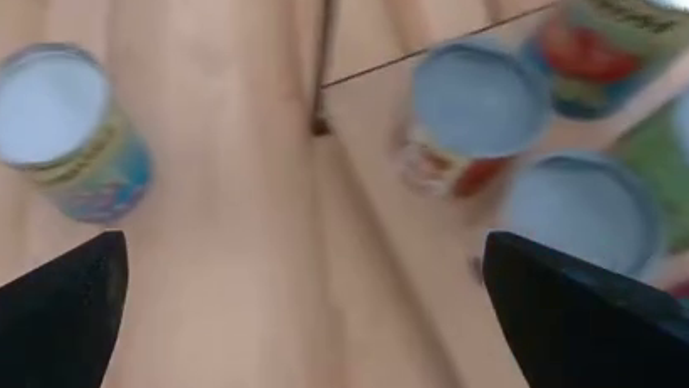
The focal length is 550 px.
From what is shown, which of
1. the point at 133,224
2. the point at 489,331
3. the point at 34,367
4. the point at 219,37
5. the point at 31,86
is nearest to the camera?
the point at 34,367

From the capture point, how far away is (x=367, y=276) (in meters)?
0.333

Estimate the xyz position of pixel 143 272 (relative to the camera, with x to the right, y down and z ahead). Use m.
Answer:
(-0.121, 0.048, 0.316)

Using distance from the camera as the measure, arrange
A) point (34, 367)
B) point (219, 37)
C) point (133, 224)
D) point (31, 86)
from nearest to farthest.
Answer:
point (34, 367) → point (31, 86) → point (133, 224) → point (219, 37)

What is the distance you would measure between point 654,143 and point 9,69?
0.991 feet

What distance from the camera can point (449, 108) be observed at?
0.885ft

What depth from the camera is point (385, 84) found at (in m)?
0.329

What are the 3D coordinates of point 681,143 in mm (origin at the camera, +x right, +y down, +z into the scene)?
(135, -21, 242)

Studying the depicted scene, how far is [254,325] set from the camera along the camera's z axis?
31.5 cm

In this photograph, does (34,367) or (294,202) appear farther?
(294,202)

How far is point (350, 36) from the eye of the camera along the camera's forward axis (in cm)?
39.0

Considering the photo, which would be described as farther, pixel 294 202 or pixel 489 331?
pixel 294 202

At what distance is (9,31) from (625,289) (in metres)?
0.419

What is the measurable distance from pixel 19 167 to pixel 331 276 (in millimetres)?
183

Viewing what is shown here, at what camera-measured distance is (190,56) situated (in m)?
0.370

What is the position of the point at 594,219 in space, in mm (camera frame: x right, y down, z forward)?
(107, 10, 257)

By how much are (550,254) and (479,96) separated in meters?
0.187

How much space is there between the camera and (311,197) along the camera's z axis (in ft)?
1.134

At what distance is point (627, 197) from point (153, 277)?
0.248 metres

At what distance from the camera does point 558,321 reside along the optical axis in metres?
0.092

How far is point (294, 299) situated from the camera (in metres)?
0.323

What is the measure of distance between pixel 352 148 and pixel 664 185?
145 mm

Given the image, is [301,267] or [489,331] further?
[301,267]
